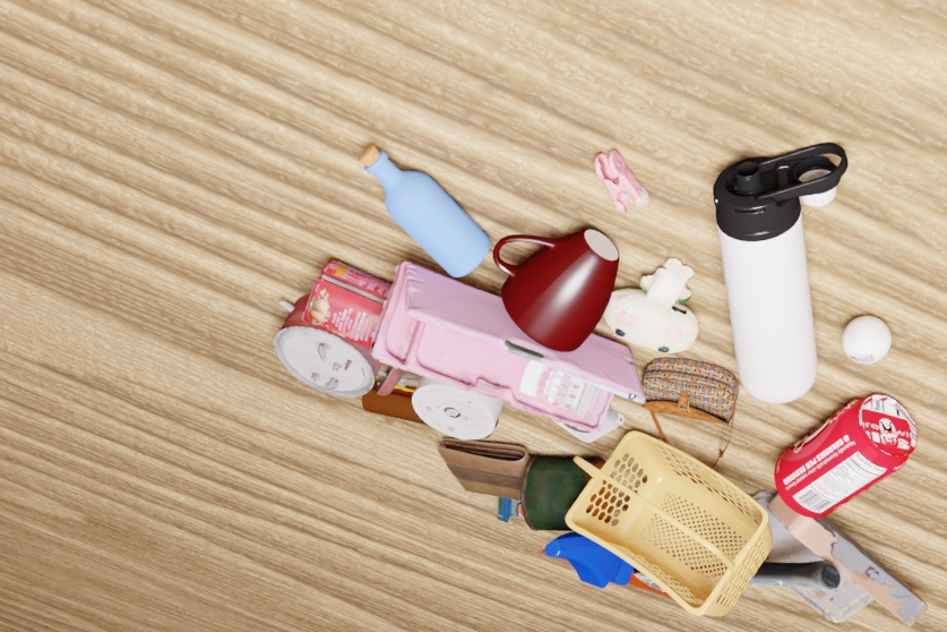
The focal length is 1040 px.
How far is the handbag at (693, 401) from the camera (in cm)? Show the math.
Opposite edges: (714, 364), (714, 464)
Physical span ~ 10.2 cm
Span in the image = 464 - 364 = 100 px
Depth = focal length * physical span / span in the image = 1040 * 10.2 / 100 = 106.1 cm
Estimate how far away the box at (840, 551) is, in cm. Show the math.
Opposite edges: (770, 525), (927, 609)
Physical span ~ 19.4 cm
Span in the image = sqrt((927 - 770)**2 + (609 - 525)**2) = 178 px
Depth = focal length * physical span / span in the image = 1040 * 19.4 / 178 = 113.3 cm
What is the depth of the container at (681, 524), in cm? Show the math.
Opposite edges: (573, 458), (749, 582)
Physical span ~ 21.5 cm
Span in the image = sqrt((749 - 573)**2 + (582 - 458)**2) = 215 px
Depth = focal length * physical span / span in the image = 1040 * 21.5 / 215 = 104.0 cm
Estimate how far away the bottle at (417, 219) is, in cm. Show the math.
Opposite edges: (364, 149), (479, 265)
Physical span ~ 13.8 cm
Span in the image = sqrt((479 - 364)**2 + (265 - 149)**2) = 163 px
Depth = focal length * physical span / span in the image = 1040 * 13.8 / 163 = 88.0 cm
